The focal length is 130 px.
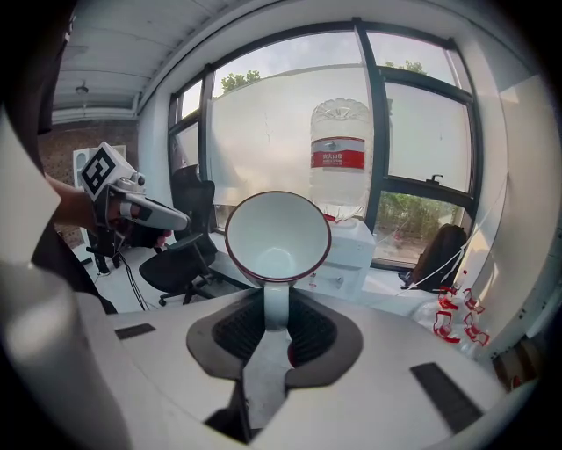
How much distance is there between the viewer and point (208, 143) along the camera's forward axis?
52.91 inches

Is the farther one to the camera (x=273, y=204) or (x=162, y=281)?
(x=162, y=281)

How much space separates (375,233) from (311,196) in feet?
2.545

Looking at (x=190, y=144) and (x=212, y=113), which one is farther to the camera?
(x=190, y=144)

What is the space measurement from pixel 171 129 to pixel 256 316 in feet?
9.188

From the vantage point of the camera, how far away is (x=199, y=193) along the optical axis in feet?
3.222

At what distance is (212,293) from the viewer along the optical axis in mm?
1155

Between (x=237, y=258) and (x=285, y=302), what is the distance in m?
0.049

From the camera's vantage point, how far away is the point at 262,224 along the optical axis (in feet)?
0.366

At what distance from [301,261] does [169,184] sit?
2.660m

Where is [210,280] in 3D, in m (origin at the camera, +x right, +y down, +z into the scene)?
(-0.630, 0.513, 1.055)

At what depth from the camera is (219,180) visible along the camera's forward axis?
1450mm

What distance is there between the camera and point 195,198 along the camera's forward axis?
993mm

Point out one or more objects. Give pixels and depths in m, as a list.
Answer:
- empty bowl [277, 238]: 0.110 m
- dispenser [346, 256]: 0.440 m

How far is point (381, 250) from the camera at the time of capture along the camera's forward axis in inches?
37.47

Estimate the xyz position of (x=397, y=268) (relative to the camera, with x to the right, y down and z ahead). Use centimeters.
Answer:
(97.1, 37.2, 85.8)

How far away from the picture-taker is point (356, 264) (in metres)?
0.434

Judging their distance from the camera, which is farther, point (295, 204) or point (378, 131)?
point (378, 131)
